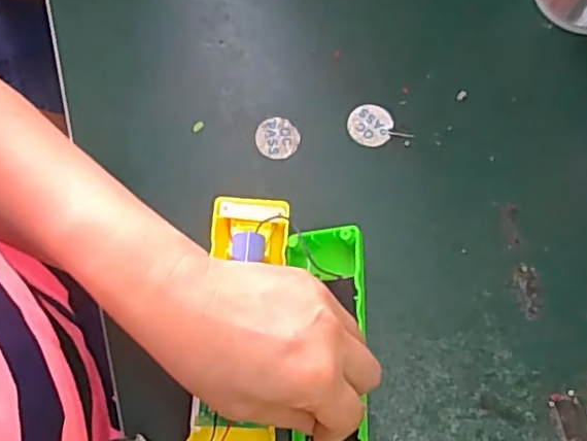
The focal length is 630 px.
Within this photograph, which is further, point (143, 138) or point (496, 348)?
point (143, 138)

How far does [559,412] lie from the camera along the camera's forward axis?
0.333 meters

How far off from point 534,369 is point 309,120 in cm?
19.3

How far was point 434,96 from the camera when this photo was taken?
15.56 inches

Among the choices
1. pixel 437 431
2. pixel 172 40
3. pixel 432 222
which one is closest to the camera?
pixel 437 431

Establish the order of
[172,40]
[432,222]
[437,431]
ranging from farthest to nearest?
1. [172,40]
2. [432,222]
3. [437,431]

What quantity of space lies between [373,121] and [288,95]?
0.180 feet

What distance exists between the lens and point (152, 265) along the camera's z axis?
0.860 feet

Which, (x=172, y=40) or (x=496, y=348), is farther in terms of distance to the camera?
(x=172, y=40)

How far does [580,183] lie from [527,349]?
0.344 ft

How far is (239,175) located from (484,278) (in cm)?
15.4

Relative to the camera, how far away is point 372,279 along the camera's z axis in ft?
1.177

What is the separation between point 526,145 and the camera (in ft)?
1.265

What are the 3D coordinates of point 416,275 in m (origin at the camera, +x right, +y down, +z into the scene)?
(0.070, 0.032, 0.359)

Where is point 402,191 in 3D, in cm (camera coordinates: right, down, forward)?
(6.4, -1.7, 37.6)

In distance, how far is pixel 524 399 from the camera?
0.337 m

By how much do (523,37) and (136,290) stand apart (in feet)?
0.967

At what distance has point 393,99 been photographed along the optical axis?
393mm

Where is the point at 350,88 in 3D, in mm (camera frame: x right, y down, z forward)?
(35, -81, 396)

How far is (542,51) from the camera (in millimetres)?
405

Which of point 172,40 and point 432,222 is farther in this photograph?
point 172,40

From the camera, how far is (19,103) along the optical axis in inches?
12.47

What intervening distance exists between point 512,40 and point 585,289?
0.161 metres
